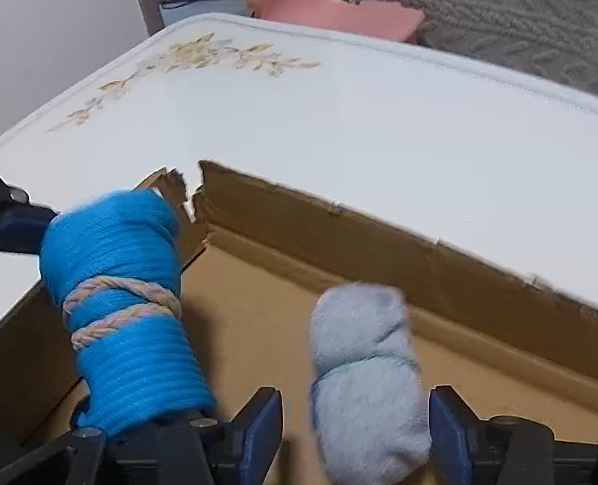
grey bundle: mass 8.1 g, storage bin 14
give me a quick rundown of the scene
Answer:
An open, shallow cardboard box with a torn corner sits on a white table with a floral decoration. A blue wrapped bundle is at the left by the dark gripper parts, and a grey fuzzy bundle tied with thin string is in the box. Something pink and a grey textured surface show in the background.
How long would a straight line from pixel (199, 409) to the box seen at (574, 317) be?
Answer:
It comes to 5.1 inches.
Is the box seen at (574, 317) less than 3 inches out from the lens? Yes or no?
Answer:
no
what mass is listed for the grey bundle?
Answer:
The grey bundle's listed mass is 8.1 g.
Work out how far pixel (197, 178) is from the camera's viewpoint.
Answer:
It's roughly 12.5 inches from the lens.
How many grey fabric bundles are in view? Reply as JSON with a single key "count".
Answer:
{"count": 1}
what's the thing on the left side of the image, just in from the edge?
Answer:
It's a bundle of bright blue cord or fabric with a pale braided string wrapped around it.
